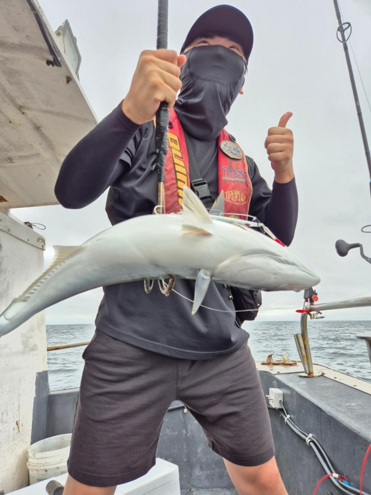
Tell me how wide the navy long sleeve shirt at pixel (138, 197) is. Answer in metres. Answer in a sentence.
The span of the navy long sleeve shirt at pixel (138, 197) from edge to edge is 0.570 m.
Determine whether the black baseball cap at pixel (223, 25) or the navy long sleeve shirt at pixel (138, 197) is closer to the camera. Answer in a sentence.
Of the two, the black baseball cap at pixel (223, 25) and the navy long sleeve shirt at pixel (138, 197), the one nearest the camera is the navy long sleeve shirt.
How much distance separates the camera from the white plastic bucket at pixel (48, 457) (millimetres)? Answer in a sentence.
The distance between the lens and the white plastic bucket at pixel (48, 457) is 1935 mm.
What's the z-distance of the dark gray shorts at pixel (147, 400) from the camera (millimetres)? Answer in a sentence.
Seen from the camera, the dark gray shorts at pixel (147, 400) lies at a depth of 1098 mm.
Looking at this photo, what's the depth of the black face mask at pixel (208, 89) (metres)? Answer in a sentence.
The black face mask at pixel (208, 89) appears at a camera distance of 1.250 m.
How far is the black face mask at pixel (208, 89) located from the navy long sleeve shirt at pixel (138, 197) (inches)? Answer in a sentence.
Going straight from the black face mask at pixel (208, 89) to the navy long sleeve shirt at pixel (138, 197) covers 16.2 in.
